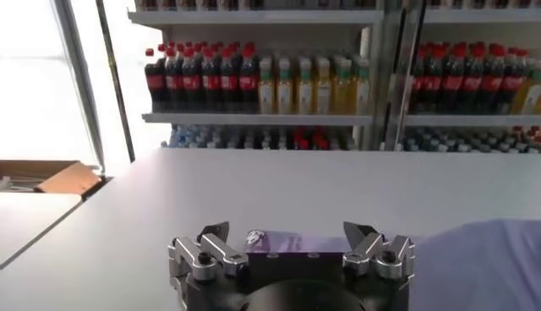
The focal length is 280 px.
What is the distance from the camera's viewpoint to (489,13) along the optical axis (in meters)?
0.928

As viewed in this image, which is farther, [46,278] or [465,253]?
[465,253]

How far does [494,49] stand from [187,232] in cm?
124.3

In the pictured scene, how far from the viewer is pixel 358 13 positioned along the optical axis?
936mm

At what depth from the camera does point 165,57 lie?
107.2 cm

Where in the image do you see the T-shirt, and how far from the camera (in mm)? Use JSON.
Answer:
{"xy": [481, 267], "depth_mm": 288}

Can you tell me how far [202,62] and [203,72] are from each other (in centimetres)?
3.5

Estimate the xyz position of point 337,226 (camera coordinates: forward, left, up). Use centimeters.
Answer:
(34.9, -8.4, -8.4)

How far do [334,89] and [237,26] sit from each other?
0.560 m

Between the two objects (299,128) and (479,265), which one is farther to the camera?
(299,128)

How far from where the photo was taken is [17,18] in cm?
160.6

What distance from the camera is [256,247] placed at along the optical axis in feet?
0.980

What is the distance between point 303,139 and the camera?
1175 mm

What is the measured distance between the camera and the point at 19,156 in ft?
6.529

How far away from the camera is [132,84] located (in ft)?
5.503

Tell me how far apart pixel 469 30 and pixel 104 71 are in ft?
6.457

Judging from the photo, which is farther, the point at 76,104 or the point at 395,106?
the point at 76,104

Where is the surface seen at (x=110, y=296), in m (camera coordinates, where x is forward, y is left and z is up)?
(0.258, 0.150, -0.127)
